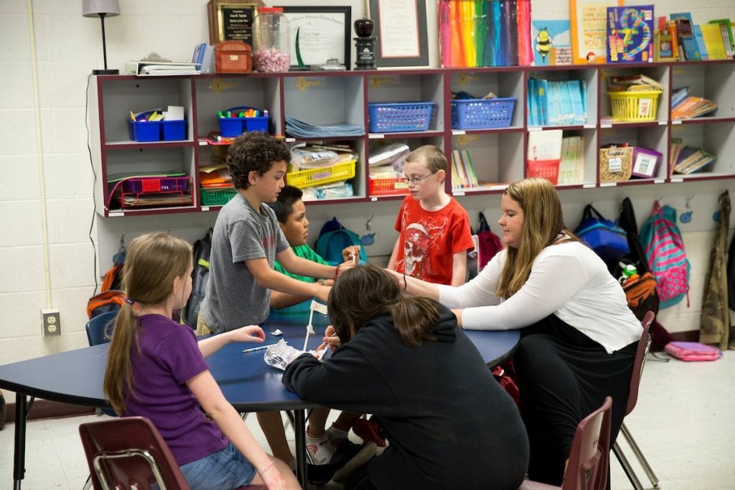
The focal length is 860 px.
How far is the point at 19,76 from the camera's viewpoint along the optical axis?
4297 mm

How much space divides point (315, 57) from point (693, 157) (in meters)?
2.50

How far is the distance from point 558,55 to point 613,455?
239 centimetres

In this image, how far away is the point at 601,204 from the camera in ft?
17.8

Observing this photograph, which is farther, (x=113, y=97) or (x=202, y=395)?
(x=113, y=97)

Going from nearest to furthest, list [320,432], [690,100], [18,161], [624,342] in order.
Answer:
[624,342] < [320,432] < [18,161] < [690,100]

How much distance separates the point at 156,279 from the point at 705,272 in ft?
14.5

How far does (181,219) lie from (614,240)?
2.58 metres

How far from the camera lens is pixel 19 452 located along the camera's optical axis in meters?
2.87

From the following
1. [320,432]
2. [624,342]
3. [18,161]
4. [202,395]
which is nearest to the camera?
[202,395]

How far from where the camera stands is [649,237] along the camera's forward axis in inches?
214

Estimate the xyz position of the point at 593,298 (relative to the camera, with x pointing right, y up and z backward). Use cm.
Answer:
(78, -19, -296)

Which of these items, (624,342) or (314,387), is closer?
(314,387)

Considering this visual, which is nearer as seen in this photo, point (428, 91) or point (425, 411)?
point (425, 411)

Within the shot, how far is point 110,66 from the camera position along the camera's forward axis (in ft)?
14.4

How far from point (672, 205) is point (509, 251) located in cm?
279

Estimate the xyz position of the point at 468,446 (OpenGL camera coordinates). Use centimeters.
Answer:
(26, -53, -224)

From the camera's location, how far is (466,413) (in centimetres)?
224

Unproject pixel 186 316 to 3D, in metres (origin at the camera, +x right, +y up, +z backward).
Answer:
(-0.94, -0.37, -4.46)

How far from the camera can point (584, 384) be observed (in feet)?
9.61

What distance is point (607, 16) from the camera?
507 cm

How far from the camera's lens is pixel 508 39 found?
4918 mm

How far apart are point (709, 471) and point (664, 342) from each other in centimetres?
181
